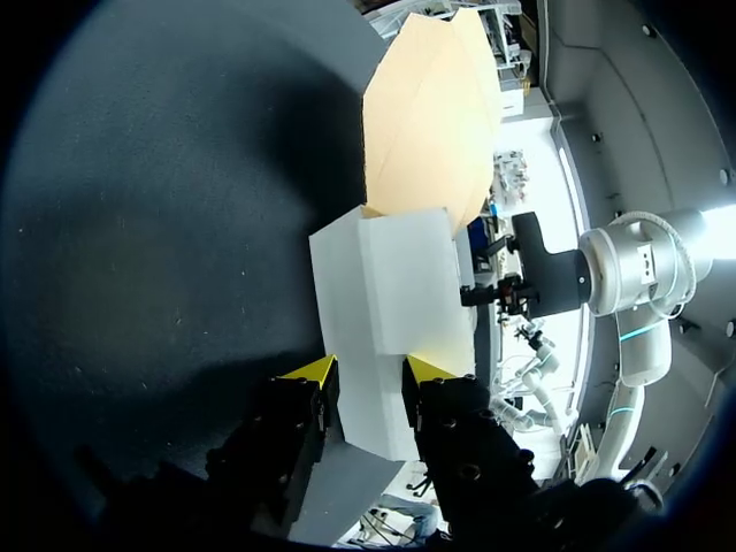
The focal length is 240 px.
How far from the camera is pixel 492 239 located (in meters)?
3.83

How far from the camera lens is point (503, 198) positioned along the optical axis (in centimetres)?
414.4

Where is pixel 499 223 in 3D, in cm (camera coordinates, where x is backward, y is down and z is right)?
(-394.0, -84.2, 235.7)

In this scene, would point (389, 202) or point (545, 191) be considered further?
point (545, 191)

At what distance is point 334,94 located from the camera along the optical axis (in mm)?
170

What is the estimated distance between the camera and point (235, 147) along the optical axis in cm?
9.5

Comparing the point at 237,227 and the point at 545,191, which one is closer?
the point at 237,227

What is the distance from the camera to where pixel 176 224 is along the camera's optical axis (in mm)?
71

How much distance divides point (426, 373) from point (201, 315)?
0.305 feet

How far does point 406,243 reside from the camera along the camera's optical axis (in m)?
0.11

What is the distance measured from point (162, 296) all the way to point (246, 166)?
73 millimetres

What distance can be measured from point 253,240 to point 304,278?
0.04 meters

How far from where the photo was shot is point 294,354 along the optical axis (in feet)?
0.38

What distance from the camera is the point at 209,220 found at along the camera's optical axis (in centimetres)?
8.4

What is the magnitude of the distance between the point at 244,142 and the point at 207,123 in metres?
0.02

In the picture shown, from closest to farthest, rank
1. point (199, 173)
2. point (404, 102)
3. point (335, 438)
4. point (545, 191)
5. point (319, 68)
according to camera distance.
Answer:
1. point (199, 173)
2. point (404, 102)
3. point (335, 438)
4. point (319, 68)
5. point (545, 191)

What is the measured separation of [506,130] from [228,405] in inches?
209.87

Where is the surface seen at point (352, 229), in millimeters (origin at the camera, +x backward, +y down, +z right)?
(-116, -20, -9)

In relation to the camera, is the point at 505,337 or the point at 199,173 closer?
the point at 199,173

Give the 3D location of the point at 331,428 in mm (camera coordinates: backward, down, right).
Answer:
(-128, 100, -24)

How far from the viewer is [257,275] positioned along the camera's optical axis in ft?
0.34

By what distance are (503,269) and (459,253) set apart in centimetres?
415.2

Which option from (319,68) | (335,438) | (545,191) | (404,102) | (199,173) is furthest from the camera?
(545,191)
